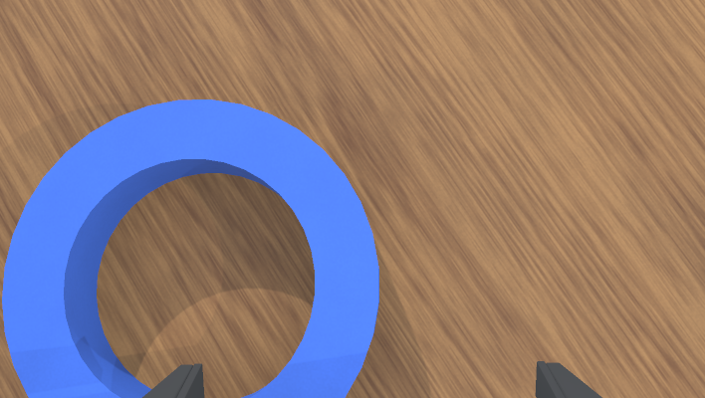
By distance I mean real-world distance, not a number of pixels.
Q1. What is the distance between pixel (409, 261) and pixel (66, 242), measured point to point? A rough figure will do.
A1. 108 millimetres

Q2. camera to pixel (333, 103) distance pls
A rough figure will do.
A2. 235 millimetres

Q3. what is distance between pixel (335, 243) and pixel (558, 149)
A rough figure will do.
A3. 83 millimetres

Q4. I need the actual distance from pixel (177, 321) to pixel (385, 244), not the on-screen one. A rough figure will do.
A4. 73 millimetres

